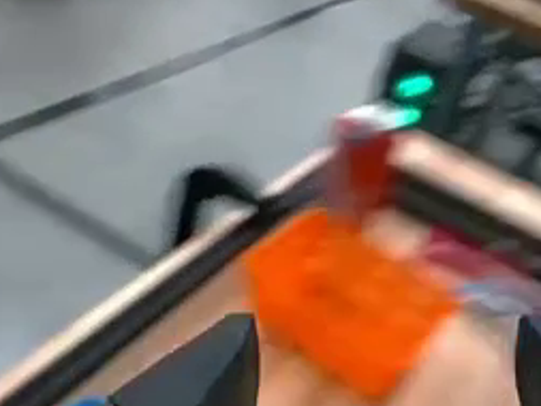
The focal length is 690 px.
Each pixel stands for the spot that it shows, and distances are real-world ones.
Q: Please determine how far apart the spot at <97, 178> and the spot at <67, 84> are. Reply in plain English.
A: Taking depth into account, the spot at <97, 178> and the spot at <67, 84> are 61.5cm apart.
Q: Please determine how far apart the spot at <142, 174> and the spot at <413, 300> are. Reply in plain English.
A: Taking depth into account, the spot at <142, 174> and the spot at <413, 300> are 178.6cm apart.
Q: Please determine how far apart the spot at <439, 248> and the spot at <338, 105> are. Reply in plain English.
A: Taking depth into account, the spot at <439, 248> and the spot at <338, 105> are 233.2cm apart.
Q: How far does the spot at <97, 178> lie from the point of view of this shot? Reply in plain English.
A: The z-distance from the camera to the spot at <97, 178> is 219.0cm.
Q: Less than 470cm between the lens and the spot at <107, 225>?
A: Yes.
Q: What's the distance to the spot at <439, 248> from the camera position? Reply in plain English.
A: The camera sees the spot at <439, 248> at a depth of 69.0cm.
